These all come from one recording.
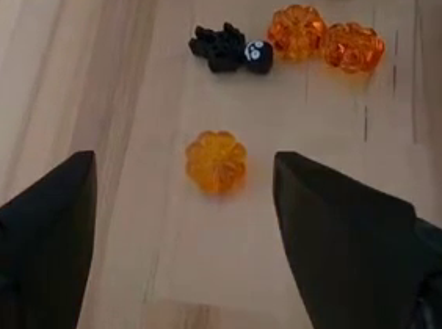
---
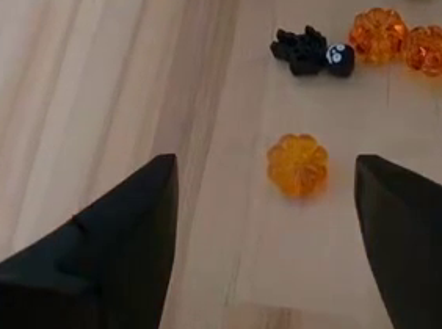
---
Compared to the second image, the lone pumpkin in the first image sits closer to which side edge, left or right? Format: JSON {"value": "left"}
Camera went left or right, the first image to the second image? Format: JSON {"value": "left"}
